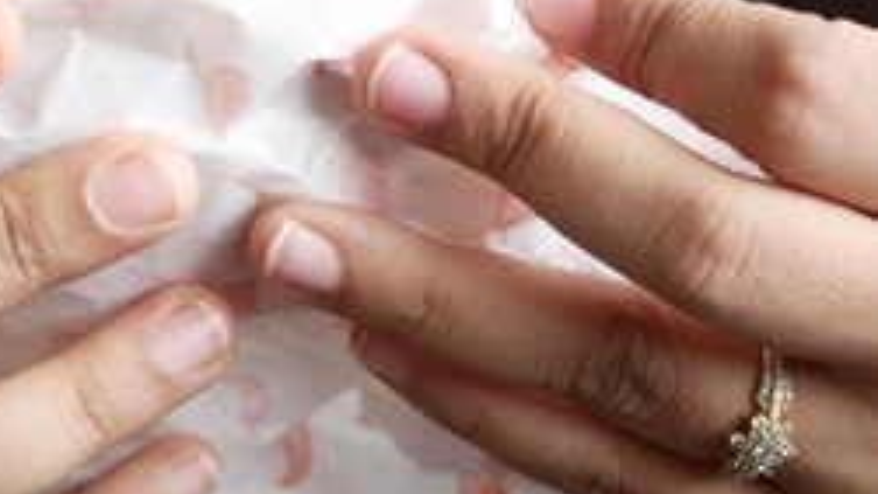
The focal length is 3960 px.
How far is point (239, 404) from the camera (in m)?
0.593
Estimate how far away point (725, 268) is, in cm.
53.6
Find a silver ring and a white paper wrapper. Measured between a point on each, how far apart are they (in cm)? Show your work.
Silver ring: pixel (764, 425), depth ≈ 56.1 cm
White paper wrapper: pixel (295, 141), depth ≈ 55.1 cm
Gap across the image ≈ 7.8 cm
Depth gap = 56.1 - 55.1 = 1.0 cm
Straight-line distance = sqrt(gap across the image^2 + depth gap^2) = sqrt(7.8^2 + 1.0^2) = 7.9 cm
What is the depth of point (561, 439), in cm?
57.7
